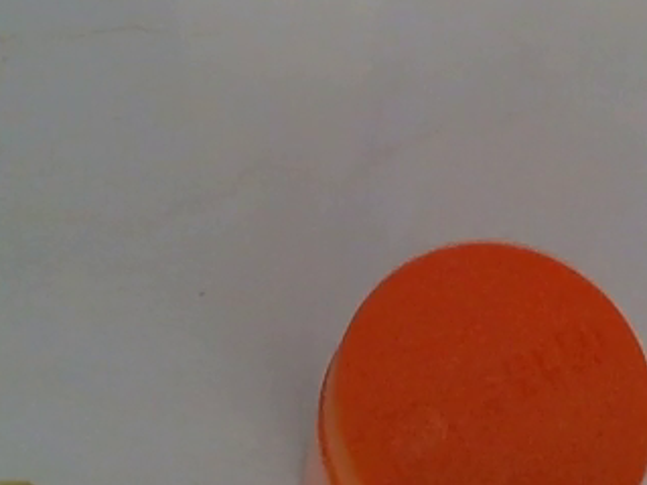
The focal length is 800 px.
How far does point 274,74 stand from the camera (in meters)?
0.265

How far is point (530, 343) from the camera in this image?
120 millimetres

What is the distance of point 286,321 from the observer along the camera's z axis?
23.3 centimetres

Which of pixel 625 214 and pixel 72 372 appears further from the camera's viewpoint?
pixel 625 214

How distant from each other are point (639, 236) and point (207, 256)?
0.137 m

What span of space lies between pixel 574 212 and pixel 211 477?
13.7 cm

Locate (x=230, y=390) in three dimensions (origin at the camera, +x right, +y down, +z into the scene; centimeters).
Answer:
(-2.5, 4.1, 22.5)

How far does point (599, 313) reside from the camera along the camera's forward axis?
0.403ft

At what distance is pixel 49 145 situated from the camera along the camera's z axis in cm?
25.0

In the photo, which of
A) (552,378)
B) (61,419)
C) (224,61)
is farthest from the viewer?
(224,61)

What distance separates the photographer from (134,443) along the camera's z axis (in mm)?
218

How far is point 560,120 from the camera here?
0.266 meters

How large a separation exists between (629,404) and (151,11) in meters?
0.212

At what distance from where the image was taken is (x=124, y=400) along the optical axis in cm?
22.2

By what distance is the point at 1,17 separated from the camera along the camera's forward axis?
0.266m

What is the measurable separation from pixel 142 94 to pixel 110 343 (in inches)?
3.19

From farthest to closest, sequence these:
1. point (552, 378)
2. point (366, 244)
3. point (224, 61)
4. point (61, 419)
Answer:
point (224, 61), point (366, 244), point (61, 419), point (552, 378)

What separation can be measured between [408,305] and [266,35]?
0.562 feet

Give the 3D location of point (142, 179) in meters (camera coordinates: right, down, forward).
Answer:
(-0.054, -0.019, 0.248)

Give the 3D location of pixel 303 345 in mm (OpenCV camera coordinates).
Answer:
(-5, 29, 231)

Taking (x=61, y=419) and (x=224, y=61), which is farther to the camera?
(x=224, y=61)

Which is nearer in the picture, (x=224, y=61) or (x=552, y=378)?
(x=552, y=378)
